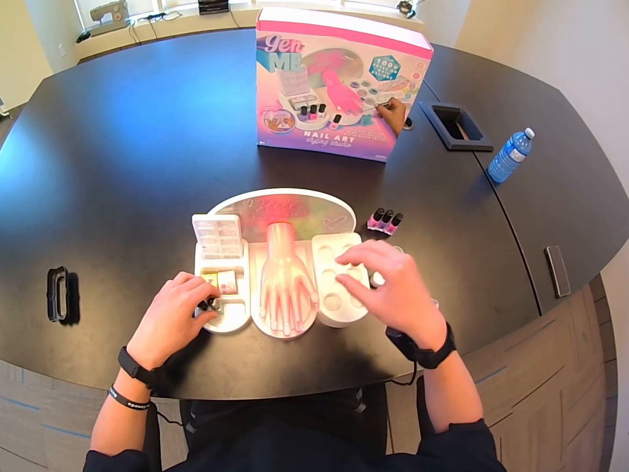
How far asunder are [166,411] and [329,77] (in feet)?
4.324

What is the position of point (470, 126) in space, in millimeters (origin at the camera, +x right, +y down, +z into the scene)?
(544, -357, 851)

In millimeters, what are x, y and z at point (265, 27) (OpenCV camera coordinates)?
(-69, -341, 389)

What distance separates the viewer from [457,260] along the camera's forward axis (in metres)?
0.587

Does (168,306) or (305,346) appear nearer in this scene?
(168,306)

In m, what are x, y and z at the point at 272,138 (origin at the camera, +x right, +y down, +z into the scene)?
(-0.091, -0.218, 0.628)

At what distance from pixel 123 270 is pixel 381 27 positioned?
0.652 meters

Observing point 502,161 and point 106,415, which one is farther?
point 502,161

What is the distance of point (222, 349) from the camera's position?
445 millimetres

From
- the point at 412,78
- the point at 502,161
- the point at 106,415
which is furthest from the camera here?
the point at 502,161

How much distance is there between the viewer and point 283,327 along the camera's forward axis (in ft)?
1.371

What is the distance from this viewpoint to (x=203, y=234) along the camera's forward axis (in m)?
0.434

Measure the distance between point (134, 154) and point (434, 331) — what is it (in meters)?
0.691

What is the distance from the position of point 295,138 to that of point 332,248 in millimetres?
271

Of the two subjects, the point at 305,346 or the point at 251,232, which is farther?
the point at 251,232

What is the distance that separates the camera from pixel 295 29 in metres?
0.396

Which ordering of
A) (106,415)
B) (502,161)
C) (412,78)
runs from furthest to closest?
(502,161) → (412,78) → (106,415)

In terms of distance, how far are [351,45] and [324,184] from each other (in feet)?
0.990

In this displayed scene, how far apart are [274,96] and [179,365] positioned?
1.736 ft

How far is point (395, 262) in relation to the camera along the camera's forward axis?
1.063 ft

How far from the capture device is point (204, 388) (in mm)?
409

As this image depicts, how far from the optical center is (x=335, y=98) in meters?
0.526

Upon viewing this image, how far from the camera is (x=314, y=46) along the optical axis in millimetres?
421
